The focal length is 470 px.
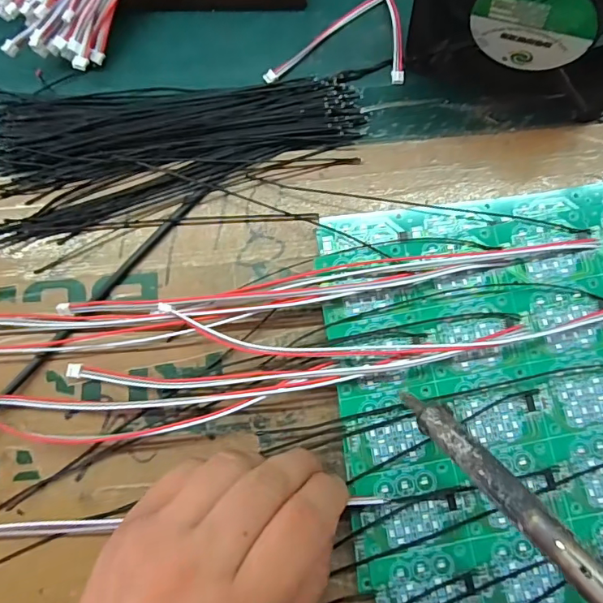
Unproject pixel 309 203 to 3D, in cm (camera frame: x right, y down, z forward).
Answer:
(0.6, -5.8, 27.5)

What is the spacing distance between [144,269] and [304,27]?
18.3 centimetres

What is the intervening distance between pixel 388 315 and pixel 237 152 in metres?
0.130

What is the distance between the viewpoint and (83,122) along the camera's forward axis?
0.289m

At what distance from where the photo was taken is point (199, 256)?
0.278m

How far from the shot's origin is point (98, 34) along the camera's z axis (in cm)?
29.7

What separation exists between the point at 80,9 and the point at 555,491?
378 millimetres

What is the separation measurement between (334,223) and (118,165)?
0.134 meters

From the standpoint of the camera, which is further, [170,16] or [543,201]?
[170,16]

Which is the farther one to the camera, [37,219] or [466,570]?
[37,219]

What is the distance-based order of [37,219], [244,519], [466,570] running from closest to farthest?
[244,519] < [466,570] < [37,219]

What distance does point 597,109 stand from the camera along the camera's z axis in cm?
25.2

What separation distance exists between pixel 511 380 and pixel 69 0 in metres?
0.334

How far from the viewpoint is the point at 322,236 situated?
26.1cm

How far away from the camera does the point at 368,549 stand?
0.770 ft

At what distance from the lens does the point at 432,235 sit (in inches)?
10.02

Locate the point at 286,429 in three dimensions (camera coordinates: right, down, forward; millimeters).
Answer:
(-7, 67, 259)

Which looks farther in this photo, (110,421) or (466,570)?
(110,421)

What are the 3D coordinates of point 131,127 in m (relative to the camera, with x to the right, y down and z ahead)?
(-0.099, -0.104, 0.284)

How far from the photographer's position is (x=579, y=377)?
23.6 cm

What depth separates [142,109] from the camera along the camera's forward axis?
285 mm

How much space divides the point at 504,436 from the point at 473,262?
0.090m

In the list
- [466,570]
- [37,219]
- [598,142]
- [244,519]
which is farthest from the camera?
[37,219]
